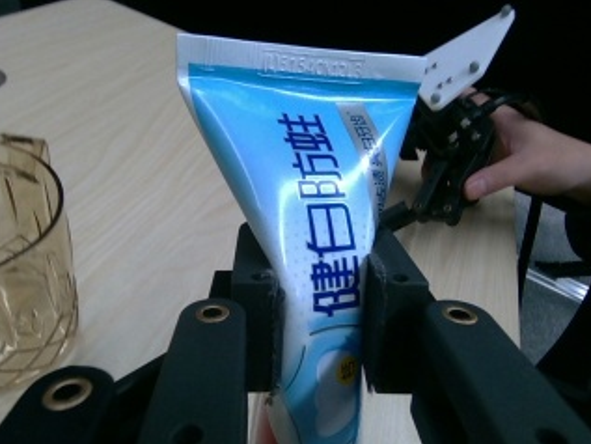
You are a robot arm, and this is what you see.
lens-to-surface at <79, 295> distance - 0.241 metres.
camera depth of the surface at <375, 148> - 0.093 metres.
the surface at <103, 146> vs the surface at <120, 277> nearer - The surface at <120, 277>.
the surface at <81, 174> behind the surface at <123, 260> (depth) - 0.043 metres.
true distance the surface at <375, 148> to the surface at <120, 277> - 0.217 metres.
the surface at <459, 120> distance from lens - 0.304 metres.
